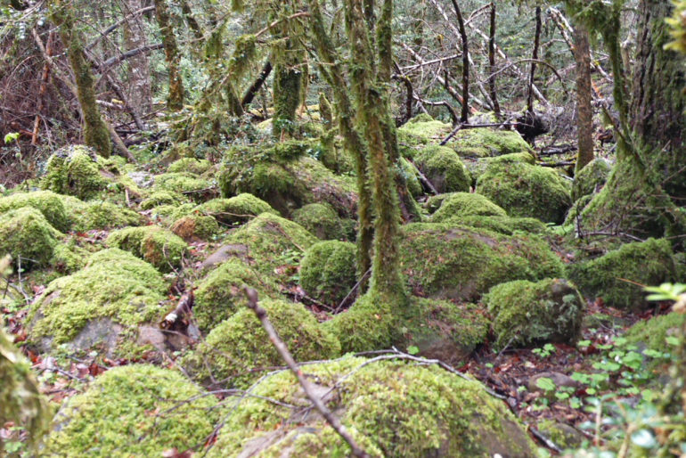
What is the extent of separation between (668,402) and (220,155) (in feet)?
31.6

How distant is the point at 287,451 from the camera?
7.00 ft

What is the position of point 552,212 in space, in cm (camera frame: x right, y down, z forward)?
(340, -27, 731)

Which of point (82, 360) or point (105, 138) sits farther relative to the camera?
point (105, 138)

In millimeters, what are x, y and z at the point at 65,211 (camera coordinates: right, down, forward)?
(-3931, -246, 6387)

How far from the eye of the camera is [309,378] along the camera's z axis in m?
2.65

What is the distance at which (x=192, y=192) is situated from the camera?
8.09m

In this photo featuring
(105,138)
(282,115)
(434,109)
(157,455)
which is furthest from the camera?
(434,109)

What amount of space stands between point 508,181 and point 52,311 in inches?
271

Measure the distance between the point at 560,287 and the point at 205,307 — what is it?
125 inches

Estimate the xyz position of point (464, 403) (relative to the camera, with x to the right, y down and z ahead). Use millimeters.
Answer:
(684, 979, 2535)

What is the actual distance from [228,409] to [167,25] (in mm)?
10063

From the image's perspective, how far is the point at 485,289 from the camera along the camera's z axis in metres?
4.67

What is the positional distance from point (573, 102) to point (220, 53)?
8.60 metres

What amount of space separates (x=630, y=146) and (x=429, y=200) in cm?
346

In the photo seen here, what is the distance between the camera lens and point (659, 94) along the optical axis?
476cm

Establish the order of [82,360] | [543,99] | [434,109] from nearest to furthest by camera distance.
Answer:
[82,360] → [543,99] → [434,109]

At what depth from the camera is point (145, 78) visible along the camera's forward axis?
43.0 feet

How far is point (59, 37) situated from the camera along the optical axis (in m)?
10.2

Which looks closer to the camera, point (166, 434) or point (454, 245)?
point (166, 434)

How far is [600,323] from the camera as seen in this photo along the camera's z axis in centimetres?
397

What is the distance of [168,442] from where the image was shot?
261 centimetres
